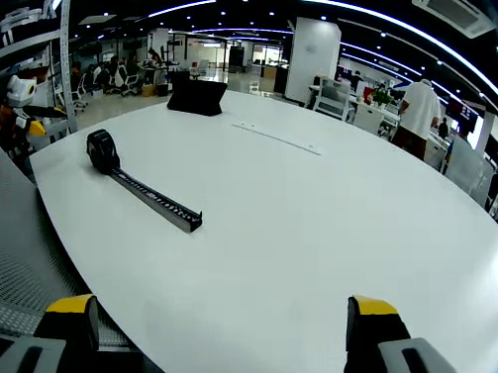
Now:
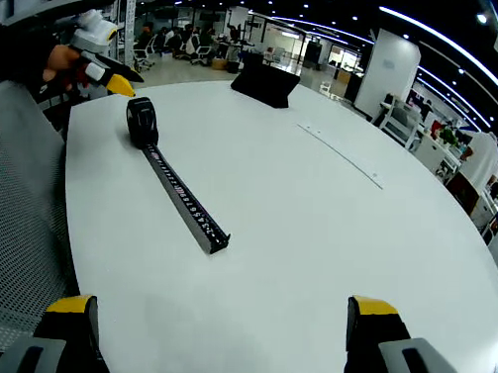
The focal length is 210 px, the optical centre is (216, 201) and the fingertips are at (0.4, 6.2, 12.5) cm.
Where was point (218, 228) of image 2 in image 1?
[190, 211]
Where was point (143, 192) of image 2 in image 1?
[120, 205]
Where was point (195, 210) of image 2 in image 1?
[168, 205]
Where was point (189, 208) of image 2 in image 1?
[163, 205]
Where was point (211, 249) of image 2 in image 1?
[190, 228]
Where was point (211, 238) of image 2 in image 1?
[188, 220]
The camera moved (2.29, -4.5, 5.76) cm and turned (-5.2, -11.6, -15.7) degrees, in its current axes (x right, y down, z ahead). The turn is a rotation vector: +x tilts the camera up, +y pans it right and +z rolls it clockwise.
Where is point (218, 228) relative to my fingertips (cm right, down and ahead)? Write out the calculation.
In image 1: (190, 211)
Lens distortion: small
With the camera's turn undone = (190, 211) rotated by (5.2, 11.6, 15.7) degrees = (233, 191)
Disparity in y = 191 - 228 = -37 px
Pixels from centre = 191 - 201 = -10 px
Depth = (focal length * move down - pixels from centre * move ahead) / disparity = (210 * (-4.5) - (-10) * 5.76) / (-37) = (-945 - (-57.6)) / (-37) = -887.4 / (-37) = 24.0 cm
Right of the camera = (x - centre x) * depth / focal length = (218 - 216) * 24.0 / 210 = 0.2 cm
Down from the camera = (y - centre y) * depth / focal length = (228 - 201) * 24.0 / 210 = 3.1 cm
From the fingertips = (right, down, depth) - fingertips = (0.2, 3.1, 24.0) - (0.4, 6.2, 12.5) = (-0.2, -3.1, 11.5) cm
If I closed now, would that point be between the fingertips? no
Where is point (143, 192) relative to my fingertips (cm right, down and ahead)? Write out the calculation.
In image 1: (120, 205)
Lens distortion: too large to triangulate
Depth by eye ~ 29.3 cm
Right of the camera ~ -10.6 cm
Down from the camera ~ -1.3 cm
From the fingertips = (right, down, depth) - fingertips = (-10.6, -1.3, 29.3) - (0.4, 6.2, 12.5) = (-11.0, -7.5, 16.8) cm
If I closed now, would that point be between the fingertips? no
